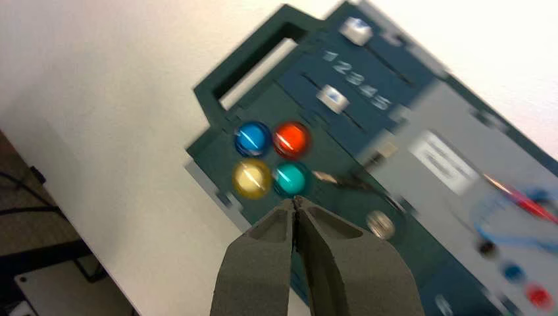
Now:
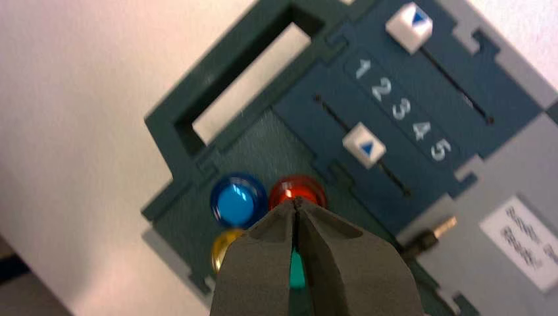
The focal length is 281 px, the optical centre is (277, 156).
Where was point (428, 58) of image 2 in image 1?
[370, 50]
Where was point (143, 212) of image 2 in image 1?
[187, 149]
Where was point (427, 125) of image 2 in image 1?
[374, 88]
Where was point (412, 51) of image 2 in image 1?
[360, 45]
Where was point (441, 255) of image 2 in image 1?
[388, 171]
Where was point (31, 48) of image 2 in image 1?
[102, 65]
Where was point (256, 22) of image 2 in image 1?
[267, 32]
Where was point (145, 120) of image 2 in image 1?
[193, 89]
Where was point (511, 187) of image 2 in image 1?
[429, 126]
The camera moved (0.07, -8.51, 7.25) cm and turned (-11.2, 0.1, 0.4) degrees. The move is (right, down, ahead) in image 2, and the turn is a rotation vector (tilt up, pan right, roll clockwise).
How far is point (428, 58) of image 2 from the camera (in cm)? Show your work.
In image 1: (370, 50)
Lens distortion: small
Without the rotation = (370, 50) rotated by (11.2, -0.1, -0.4) degrees = (378, -19)
Disparity in y = -19 - 58 = -77 px
Pixels from centre = -19 - 156 = -175 px
Depth = (focal length · move down - pixels from centre · move ahead) / disparity = (281 · (-8.51) - (-175) · 7.25) / (-77) = (-2391.31 - (-1268.75)) / (-77) = -1122.56 / (-77) = 14.6 cm
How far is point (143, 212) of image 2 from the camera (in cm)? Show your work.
In image 1: (187, 149)
Lens distortion: small
Without the rotation = (187, 149) rotated by (11.2, -0.1, -0.4) degrees = (184, 94)
Disparity in y = 94 - 212 = -118 px
Pixels from centre = 94 - 156 = -62 px
Depth = (focal length · move down - pixels from centre · move ahead) / disparity = (281 · (-8.51) - (-62) · 7.25) / (-118) = (-2391.31 - (-449.5)) / (-118) = -1941.81 / (-118) = 16.5 cm
